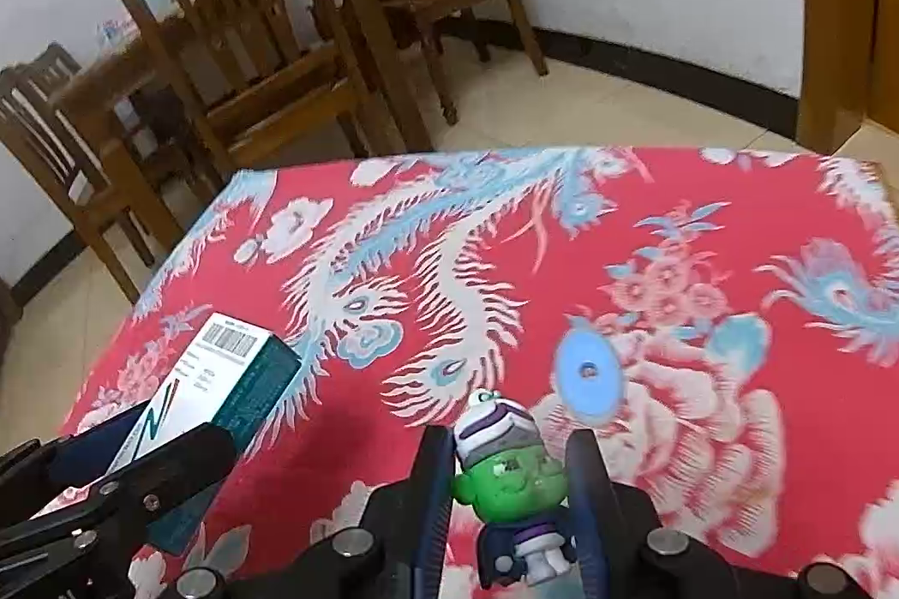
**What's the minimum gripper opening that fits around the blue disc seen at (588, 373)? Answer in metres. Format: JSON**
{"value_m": 0.031}

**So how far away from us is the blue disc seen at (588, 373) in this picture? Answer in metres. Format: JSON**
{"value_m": 0.237}

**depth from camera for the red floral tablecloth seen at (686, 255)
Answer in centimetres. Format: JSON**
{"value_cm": 27.2}

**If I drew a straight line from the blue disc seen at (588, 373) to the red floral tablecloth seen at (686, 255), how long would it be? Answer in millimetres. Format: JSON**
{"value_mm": 90}

